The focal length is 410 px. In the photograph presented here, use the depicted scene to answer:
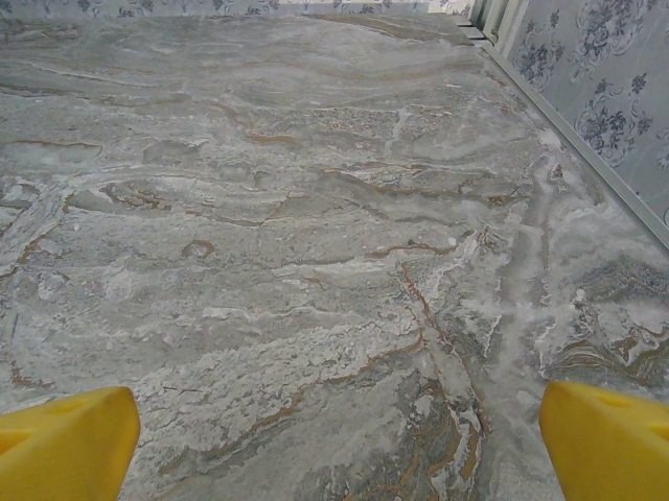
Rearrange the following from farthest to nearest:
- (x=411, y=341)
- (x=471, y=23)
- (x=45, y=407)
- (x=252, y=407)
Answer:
(x=471, y=23) > (x=411, y=341) > (x=252, y=407) > (x=45, y=407)

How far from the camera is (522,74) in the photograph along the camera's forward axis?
41.6 centimetres

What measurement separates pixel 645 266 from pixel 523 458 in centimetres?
12.7

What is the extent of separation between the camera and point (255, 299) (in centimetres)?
17.6

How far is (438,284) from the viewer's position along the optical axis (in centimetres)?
18.8

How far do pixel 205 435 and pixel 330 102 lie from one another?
21.9 cm

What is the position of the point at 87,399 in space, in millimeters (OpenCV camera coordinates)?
(-51, 31, 83)

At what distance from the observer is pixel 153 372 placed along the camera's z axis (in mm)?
153

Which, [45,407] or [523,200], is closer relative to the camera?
[45,407]

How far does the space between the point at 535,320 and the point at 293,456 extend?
117 millimetres

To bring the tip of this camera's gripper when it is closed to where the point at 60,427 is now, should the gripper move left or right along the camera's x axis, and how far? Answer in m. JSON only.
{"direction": "left", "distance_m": 0.050}

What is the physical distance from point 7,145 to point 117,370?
6.50 inches

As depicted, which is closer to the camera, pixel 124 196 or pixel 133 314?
pixel 133 314

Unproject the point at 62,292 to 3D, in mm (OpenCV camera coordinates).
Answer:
(-116, 18, 172)

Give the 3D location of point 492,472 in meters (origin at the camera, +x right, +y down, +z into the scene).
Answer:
(0.054, 0.076, 0.139)

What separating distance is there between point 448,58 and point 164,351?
1.004 ft

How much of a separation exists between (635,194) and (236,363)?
12.61 inches

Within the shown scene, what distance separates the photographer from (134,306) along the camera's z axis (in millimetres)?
170

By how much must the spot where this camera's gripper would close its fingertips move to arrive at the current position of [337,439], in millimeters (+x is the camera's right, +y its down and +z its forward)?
(-1, 31, 49)

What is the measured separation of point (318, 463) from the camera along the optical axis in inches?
5.40

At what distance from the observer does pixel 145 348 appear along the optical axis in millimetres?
159

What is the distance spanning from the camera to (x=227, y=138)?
246 millimetres

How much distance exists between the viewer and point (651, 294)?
19.3 centimetres

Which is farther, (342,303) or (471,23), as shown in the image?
(471,23)

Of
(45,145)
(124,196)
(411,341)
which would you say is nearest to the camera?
(411,341)

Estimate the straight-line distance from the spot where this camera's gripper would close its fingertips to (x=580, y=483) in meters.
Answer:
0.05

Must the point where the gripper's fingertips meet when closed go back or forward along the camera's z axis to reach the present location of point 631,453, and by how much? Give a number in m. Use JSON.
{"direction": "back", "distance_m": 0.027}
